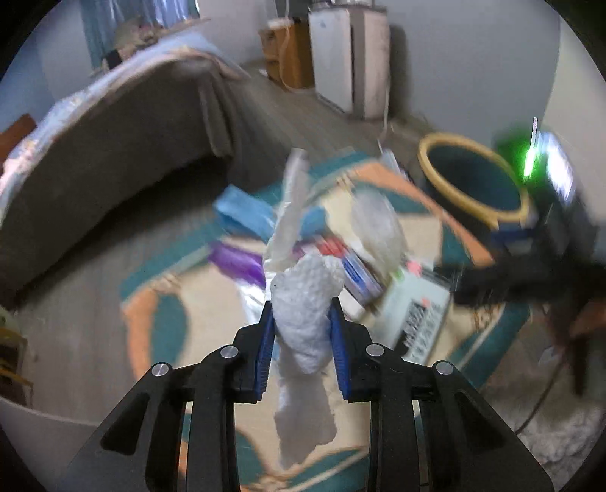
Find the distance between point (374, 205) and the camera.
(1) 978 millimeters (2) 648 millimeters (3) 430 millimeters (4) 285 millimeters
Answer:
(4)
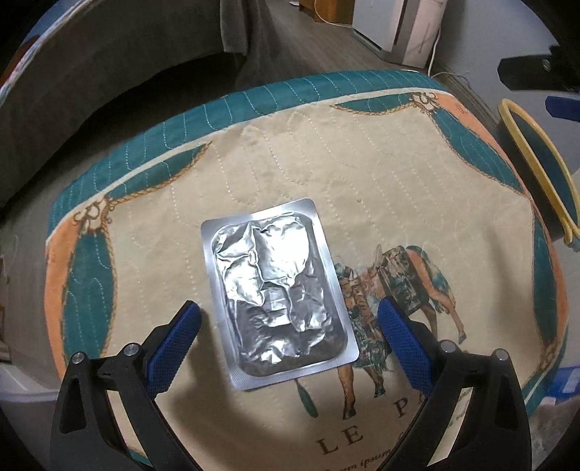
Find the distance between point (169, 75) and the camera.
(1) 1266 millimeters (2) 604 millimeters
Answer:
(2)
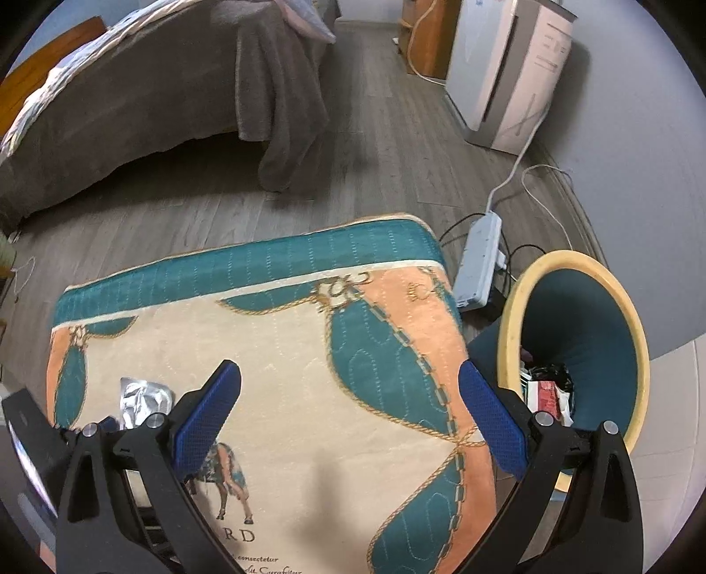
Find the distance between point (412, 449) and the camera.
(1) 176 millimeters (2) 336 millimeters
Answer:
(1)
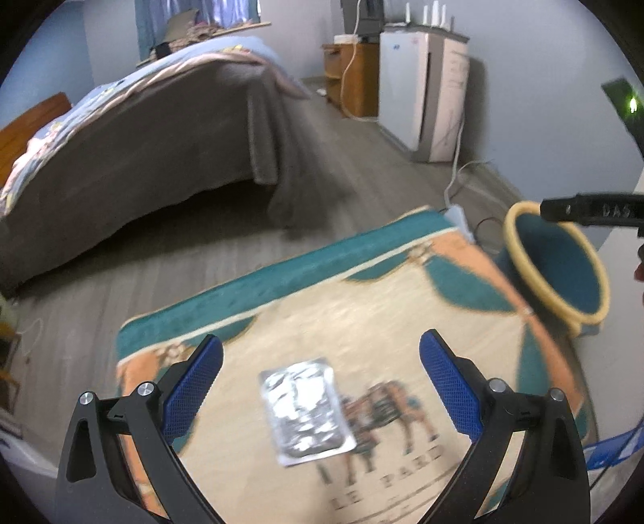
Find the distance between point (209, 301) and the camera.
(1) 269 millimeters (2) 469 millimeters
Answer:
(1)
